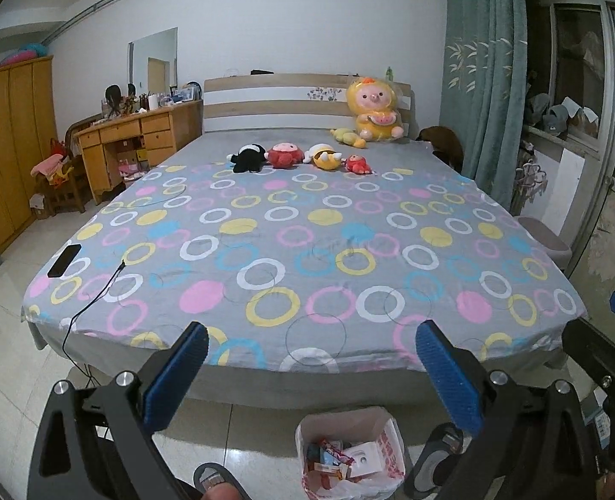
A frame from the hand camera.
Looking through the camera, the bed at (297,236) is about 72 centimetres away.
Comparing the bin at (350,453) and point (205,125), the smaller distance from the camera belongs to the bin at (350,453).
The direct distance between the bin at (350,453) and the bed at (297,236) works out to 64 centimetres.
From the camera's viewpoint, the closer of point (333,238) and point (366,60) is point (333,238).
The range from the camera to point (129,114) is 161 centimetres.
